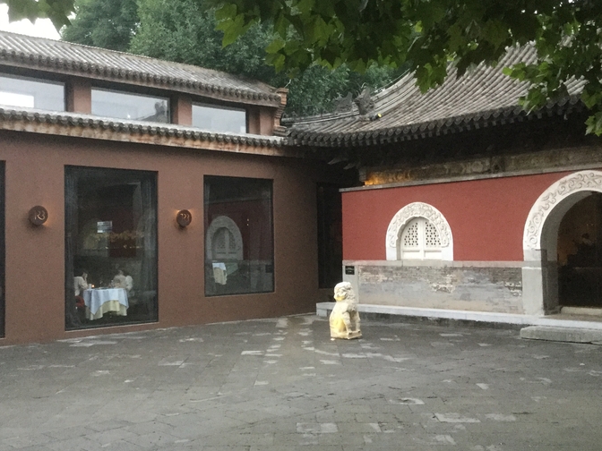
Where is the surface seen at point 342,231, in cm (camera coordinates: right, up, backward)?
(84, -12, -1341)

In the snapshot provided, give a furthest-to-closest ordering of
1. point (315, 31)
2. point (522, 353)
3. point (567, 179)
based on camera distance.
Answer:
point (567, 179) → point (522, 353) → point (315, 31)

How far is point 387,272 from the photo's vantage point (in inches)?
480

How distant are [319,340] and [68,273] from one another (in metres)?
4.10

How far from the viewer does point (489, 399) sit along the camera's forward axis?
5.89 m

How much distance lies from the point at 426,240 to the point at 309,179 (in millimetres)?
3099

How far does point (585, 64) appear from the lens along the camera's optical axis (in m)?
4.92

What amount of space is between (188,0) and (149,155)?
11520 mm

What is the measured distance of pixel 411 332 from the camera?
10.5m

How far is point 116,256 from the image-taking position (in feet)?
35.8

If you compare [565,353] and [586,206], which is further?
[586,206]

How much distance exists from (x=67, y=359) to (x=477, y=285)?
6552 millimetres

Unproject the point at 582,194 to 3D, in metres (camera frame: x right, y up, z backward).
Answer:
(4.27, 0.47, -10.23)

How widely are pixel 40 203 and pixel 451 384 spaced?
22.0 feet

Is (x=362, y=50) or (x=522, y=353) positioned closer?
(x=362, y=50)

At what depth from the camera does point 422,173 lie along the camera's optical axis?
11.9m

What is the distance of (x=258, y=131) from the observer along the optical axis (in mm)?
14376

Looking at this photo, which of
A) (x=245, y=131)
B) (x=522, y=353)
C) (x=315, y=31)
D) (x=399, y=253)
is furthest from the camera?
(x=245, y=131)

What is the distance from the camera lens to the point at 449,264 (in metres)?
11.3

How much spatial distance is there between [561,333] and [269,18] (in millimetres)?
7511

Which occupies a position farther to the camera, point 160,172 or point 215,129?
point 215,129

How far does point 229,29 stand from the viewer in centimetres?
342

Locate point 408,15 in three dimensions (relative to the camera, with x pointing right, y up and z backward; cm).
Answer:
(61, 120, -376)
